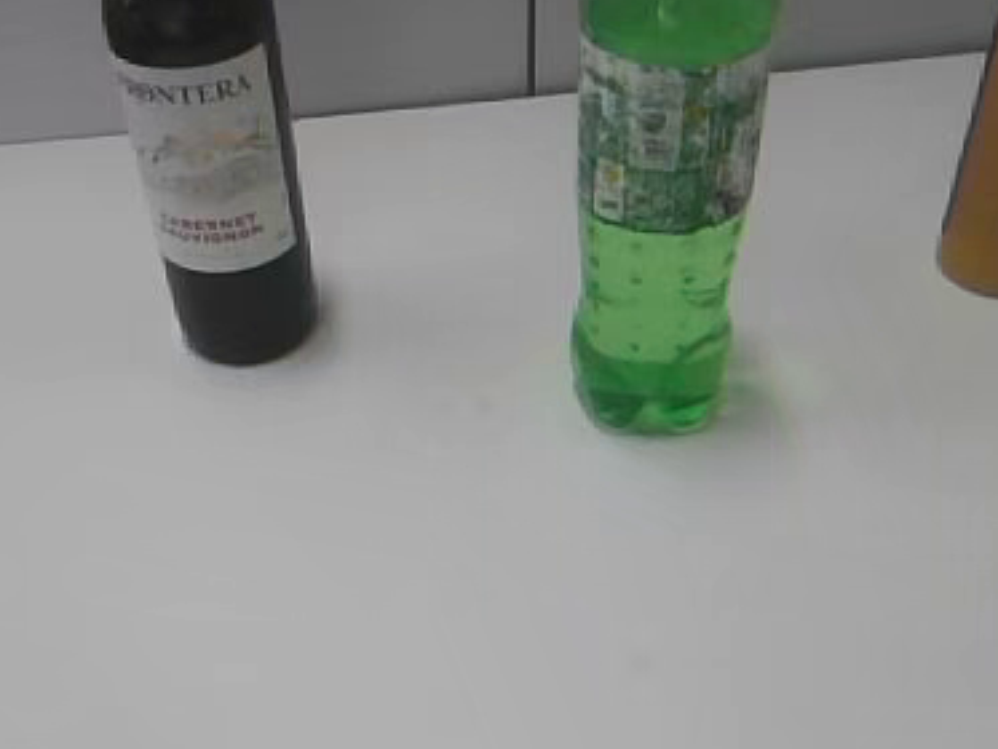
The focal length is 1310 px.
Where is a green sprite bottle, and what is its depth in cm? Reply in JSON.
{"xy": [680, 9], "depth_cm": 36.6}
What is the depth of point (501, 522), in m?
0.46
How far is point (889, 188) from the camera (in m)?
0.60
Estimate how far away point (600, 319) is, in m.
0.46
